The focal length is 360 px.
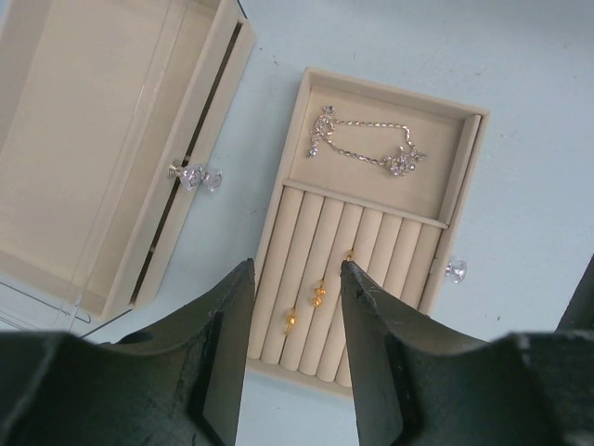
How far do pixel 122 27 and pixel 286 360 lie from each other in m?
0.269

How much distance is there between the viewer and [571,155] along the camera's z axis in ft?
0.892

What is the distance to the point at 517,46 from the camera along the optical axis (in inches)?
10.58

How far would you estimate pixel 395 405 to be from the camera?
0.067 m

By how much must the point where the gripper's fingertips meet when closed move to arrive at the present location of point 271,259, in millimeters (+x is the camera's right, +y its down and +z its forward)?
(-20, 8, 130)

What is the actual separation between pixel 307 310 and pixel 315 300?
0.47 inches

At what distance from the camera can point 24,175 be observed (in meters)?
0.260

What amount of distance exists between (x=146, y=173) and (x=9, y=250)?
0.121 m

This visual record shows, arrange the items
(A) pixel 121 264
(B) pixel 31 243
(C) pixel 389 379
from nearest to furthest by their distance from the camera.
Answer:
(C) pixel 389 379, (A) pixel 121 264, (B) pixel 31 243

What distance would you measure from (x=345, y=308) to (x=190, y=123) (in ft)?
0.566

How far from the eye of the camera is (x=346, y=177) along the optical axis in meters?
0.281

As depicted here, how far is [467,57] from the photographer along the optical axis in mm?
272

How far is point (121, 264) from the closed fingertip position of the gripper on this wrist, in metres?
0.145

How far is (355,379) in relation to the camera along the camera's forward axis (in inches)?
4.46

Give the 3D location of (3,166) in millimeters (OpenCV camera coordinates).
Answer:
(-215, -43, 260)

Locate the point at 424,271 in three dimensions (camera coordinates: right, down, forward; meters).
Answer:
(0.094, 0.035, 0.273)

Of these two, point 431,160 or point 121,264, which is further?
point 431,160

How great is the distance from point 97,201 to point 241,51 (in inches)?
5.91

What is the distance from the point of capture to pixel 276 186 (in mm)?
263

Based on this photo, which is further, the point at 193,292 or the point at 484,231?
the point at 193,292

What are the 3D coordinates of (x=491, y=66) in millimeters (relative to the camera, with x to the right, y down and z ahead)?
(144, -120, 271)

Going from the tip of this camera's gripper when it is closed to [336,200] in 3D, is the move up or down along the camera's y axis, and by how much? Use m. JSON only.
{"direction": "up", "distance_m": 0.037}

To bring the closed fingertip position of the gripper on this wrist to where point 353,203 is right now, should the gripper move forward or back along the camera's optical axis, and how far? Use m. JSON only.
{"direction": "forward", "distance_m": 0.123}

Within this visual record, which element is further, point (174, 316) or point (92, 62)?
point (92, 62)

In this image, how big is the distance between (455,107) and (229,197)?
0.180 meters

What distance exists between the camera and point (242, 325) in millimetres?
119

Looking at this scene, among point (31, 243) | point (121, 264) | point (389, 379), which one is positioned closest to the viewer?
point (389, 379)
